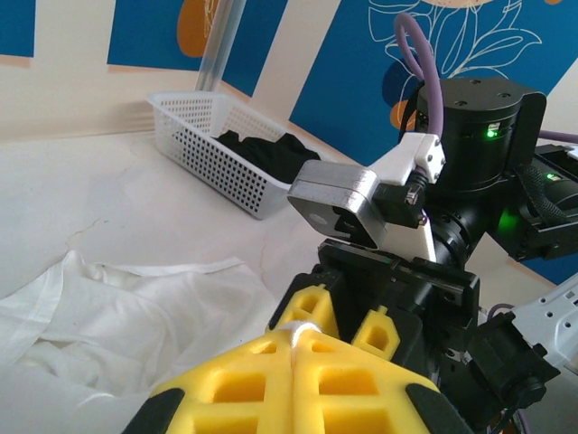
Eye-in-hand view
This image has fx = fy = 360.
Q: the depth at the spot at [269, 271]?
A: 55.3 centimetres
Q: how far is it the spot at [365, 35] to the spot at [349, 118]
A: 16.2 centimetres
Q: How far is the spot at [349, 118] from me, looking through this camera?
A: 75.5 centimetres
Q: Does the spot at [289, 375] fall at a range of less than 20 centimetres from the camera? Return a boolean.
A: True
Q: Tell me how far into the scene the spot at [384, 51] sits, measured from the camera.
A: 68.7 centimetres
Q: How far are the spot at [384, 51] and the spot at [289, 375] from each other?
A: 73.6 centimetres
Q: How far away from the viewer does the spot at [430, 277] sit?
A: 17.9 centimetres
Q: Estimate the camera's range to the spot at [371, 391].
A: 6.8 centimetres
